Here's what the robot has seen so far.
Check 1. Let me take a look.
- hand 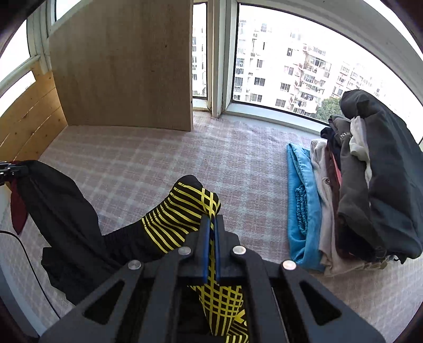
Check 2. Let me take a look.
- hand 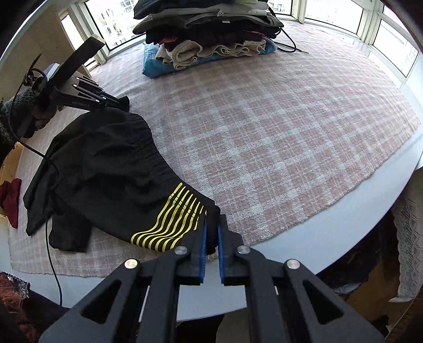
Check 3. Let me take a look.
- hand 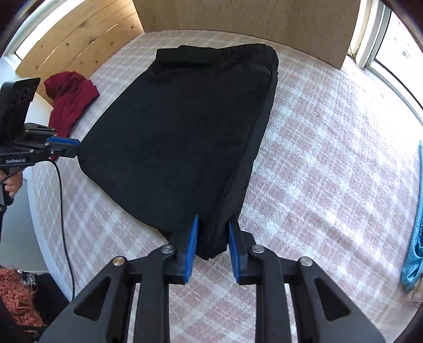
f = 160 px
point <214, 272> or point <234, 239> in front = point <234, 239>
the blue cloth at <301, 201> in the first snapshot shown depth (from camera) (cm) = 25.3
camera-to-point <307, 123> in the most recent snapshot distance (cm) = 15.3
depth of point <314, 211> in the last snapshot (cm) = 12.8
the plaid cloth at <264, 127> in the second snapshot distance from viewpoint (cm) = 21.3
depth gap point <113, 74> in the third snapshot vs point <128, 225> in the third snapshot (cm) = 11.4
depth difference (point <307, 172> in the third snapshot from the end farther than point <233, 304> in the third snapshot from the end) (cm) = 15.4
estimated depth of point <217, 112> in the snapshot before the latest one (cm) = 23.2
